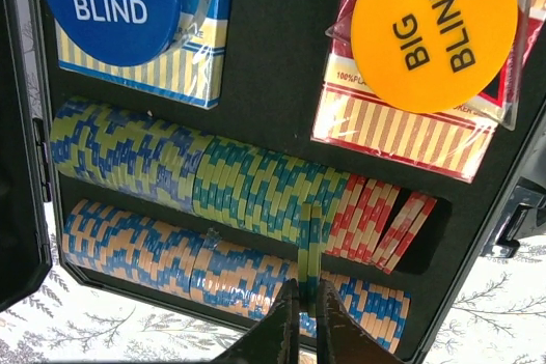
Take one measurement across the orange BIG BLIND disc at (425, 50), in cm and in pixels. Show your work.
Actual size ≈ 4.7 cm
Edge pixels: (353, 50), (510, 50)
Apparent size = 510 - 353 = 157 px
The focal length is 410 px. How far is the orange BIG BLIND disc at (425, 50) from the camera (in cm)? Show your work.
Depth = focal length · actual size / apparent size = 410 · 4.7 / 157 = 12.3 cm
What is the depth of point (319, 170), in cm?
16.9
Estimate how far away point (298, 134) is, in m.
0.167
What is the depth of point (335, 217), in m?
0.167
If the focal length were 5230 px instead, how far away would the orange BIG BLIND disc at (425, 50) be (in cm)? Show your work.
Depth = focal length · actual size / apparent size = 5230 · 4.7 / 157 = 156.6 cm
